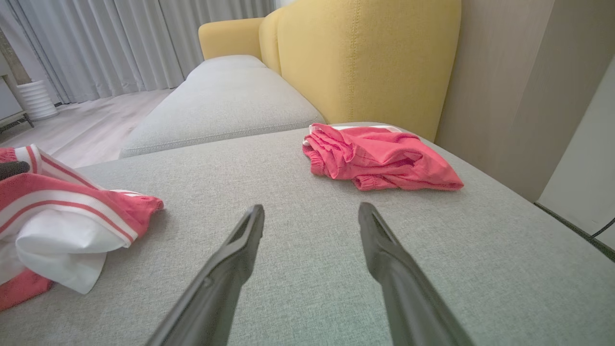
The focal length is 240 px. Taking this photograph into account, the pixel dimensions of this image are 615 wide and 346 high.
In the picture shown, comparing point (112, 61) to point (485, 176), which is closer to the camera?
point (485, 176)

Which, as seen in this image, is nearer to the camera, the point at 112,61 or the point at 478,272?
the point at 478,272

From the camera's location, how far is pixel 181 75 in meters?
3.17

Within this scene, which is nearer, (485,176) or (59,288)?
(59,288)

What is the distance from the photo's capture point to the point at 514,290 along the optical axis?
0.579 feet

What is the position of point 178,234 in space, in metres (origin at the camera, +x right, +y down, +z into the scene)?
(-0.124, 0.041, 0.225)

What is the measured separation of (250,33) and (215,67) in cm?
105.7

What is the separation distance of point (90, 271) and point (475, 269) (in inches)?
12.48

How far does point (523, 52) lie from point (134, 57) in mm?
3904

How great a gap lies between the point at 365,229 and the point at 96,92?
427.6cm

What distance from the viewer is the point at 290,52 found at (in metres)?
1.11

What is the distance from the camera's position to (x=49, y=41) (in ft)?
8.48

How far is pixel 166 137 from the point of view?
0.58m

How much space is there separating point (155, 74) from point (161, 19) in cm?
65.4

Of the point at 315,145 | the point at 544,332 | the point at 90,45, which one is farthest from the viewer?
the point at 90,45

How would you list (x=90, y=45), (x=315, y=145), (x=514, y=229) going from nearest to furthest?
(x=514, y=229)
(x=315, y=145)
(x=90, y=45)

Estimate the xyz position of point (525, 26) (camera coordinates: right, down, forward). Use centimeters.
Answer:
(42.2, -32.1, 43.1)

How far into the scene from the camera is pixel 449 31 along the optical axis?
21.43 inches

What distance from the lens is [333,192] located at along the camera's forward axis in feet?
0.89

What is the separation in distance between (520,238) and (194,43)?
3.83m

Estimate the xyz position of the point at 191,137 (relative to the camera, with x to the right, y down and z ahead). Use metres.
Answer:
(-0.287, -0.136, 0.580)

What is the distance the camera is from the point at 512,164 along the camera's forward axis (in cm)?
56.8

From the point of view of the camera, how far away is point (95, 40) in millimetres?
2735
